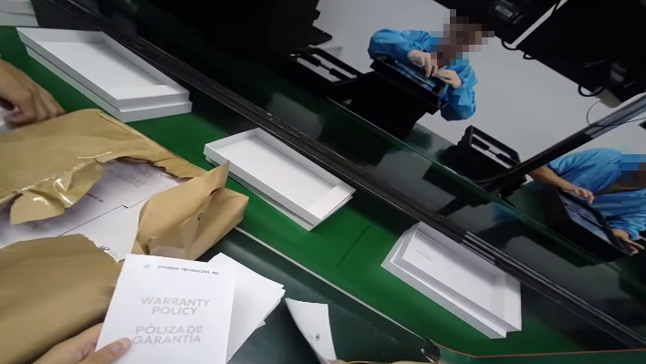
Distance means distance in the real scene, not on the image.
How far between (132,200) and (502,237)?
1.943m

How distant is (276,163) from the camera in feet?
2.199

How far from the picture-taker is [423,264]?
1.984 ft

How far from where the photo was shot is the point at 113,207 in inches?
14.88

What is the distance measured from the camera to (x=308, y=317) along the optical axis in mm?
407

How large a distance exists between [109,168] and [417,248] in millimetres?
634

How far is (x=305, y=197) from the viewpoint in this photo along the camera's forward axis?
59.9 cm

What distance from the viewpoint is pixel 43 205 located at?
28.3cm

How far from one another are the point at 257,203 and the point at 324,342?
0.398 metres

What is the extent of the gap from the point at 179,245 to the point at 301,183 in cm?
36.6

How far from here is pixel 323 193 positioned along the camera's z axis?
2.091ft

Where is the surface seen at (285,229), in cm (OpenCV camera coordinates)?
(-8.5, 14.1, 62.4)

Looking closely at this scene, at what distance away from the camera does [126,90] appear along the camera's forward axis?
0.624 meters

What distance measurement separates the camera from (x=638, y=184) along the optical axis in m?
1.489

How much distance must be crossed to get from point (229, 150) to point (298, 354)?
54.4cm

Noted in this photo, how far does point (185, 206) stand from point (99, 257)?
12.9cm

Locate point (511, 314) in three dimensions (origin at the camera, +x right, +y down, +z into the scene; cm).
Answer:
(40.8, 38.0, 58.9)

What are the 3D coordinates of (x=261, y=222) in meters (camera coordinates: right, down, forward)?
(-0.137, 0.120, 0.613)
